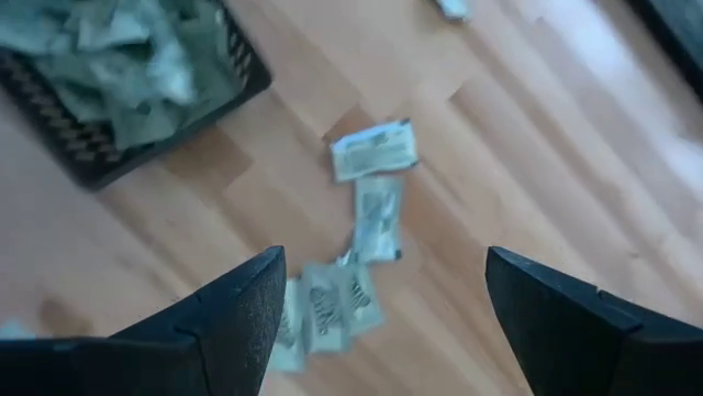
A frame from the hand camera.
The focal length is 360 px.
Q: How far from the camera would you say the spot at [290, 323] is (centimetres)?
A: 24.3 centimetres
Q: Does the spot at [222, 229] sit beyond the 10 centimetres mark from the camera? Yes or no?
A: yes
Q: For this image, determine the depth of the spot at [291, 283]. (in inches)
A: 9.6 inches
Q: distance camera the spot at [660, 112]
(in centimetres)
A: 31.2 centimetres
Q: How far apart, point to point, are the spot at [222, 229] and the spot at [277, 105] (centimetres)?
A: 9.2 centimetres
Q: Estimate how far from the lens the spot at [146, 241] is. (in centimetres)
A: 22.8 centimetres
